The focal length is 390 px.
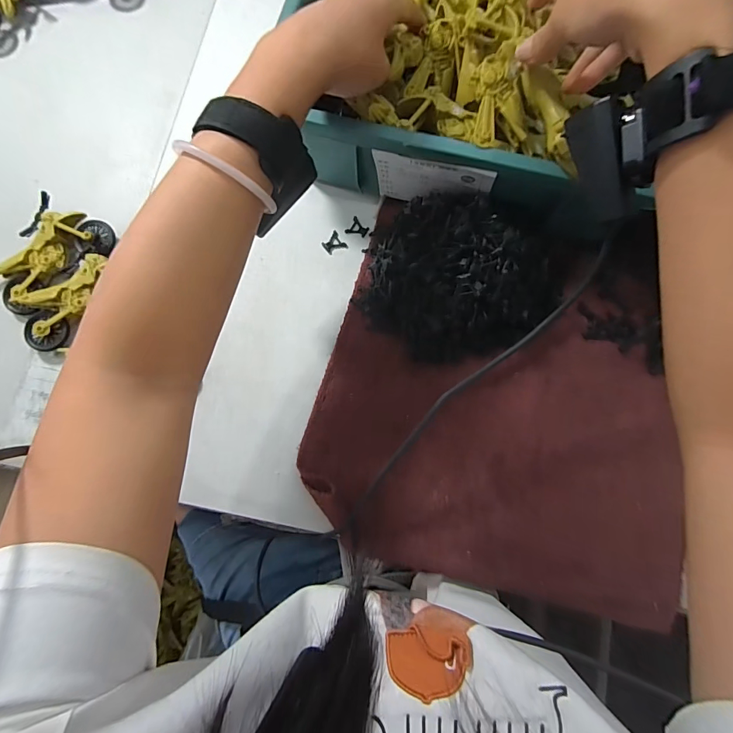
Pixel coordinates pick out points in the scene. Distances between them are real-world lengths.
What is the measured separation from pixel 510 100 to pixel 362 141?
118 millimetres

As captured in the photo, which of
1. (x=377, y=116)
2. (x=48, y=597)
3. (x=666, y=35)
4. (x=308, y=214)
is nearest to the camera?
(x=48, y=597)

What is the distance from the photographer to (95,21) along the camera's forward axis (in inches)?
18.00

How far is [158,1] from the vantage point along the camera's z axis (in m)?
0.460

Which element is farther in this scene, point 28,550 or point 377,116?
point 377,116

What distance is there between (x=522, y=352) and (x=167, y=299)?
1.013 feet

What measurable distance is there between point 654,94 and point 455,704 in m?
0.318

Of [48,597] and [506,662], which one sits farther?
[506,662]

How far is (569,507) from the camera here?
0.356 m

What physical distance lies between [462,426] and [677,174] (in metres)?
0.236

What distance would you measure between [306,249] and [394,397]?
0.176 meters

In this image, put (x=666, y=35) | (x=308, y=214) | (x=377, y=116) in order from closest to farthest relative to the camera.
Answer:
(x=666, y=35)
(x=377, y=116)
(x=308, y=214)

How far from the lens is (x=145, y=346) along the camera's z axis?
0.199 meters

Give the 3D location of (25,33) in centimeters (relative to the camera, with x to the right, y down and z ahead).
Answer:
(-38.9, -38.0, 45.0)

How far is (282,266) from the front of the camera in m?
0.399

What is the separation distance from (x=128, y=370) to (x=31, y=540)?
7.9 cm

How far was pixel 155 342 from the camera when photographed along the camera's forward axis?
0.203 m

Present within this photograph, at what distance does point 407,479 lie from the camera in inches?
13.95

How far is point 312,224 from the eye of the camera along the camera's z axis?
1.336 feet

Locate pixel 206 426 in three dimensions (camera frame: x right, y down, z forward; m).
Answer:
(-0.150, 0.056, 0.368)

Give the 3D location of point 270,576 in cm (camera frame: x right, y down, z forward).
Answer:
(-11.7, 25.7, 48.4)

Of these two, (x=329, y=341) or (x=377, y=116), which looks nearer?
(x=377, y=116)

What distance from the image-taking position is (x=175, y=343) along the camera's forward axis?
0.696ft
